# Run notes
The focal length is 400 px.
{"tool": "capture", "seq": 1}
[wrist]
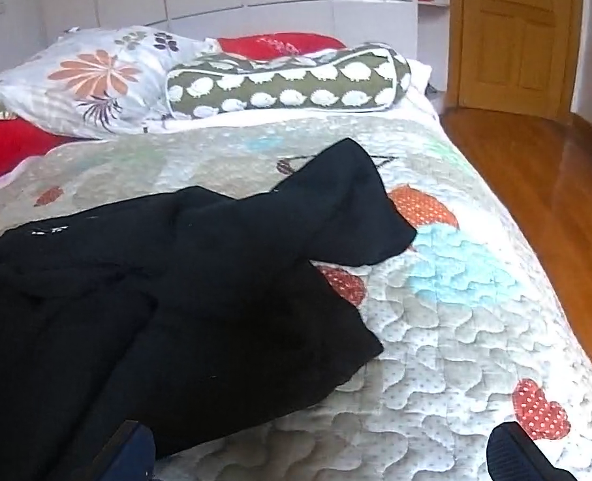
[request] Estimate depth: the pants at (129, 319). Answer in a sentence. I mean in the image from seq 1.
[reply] Along the camera's viewing axis, the pants at (129, 319) are 0.23 m out.
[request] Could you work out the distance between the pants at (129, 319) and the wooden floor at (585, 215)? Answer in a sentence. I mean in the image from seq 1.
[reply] The distance of the pants at (129, 319) from the wooden floor at (585, 215) is about 1.74 m.
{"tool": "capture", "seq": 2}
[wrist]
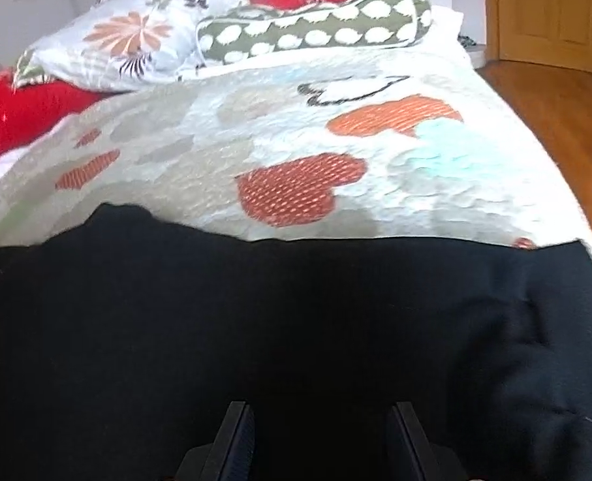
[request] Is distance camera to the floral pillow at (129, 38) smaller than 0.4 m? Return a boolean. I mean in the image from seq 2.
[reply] false
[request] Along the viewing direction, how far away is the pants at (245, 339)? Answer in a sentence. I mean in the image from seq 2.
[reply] The pants at (245, 339) sit 0.16 m from the camera.
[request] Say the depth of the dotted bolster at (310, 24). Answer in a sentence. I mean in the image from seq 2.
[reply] The scene depth at the dotted bolster at (310, 24) is 0.62 m.
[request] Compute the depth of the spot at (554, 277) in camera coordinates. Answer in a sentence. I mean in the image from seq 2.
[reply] Along the camera's viewing axis, the spot at (554, 277) is 0.13 m out.
